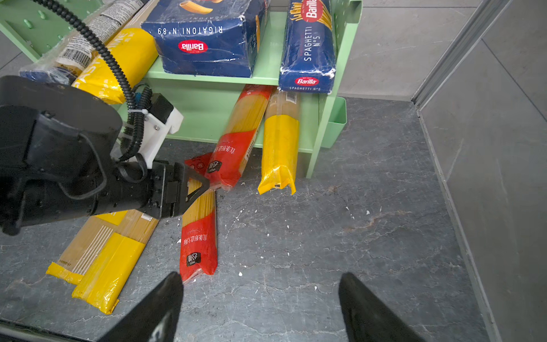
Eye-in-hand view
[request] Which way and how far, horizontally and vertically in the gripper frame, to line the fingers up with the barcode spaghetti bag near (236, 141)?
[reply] left by 5.5 cm; down by 3.1 cm
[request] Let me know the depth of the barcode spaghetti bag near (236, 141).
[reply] 37.2 cm
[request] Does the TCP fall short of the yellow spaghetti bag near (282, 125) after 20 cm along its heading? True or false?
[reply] true
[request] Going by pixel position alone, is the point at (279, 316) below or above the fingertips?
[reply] below
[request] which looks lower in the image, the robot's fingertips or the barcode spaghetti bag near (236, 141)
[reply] the robot's fingertips
